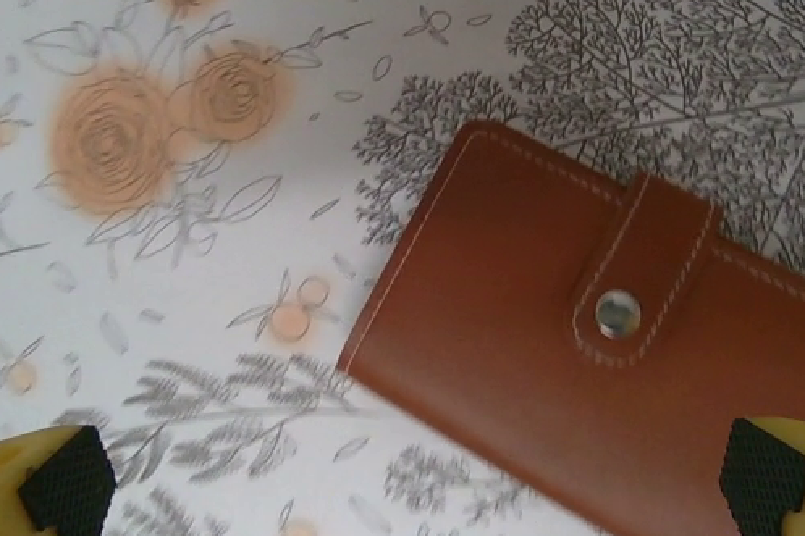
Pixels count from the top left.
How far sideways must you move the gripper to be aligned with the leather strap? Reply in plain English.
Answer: 5 cm to the right, roughly.
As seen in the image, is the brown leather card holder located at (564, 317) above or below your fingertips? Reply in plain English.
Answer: The brown leather card holder located at (564, 317) appears above the fingertips in the image.
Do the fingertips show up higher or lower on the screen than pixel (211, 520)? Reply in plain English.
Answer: The fingertips are higher in the image.
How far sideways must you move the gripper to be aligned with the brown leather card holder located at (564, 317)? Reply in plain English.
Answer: 3 cm to the right, roughly.
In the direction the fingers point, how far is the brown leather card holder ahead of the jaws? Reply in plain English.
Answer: 5 cm ahead.
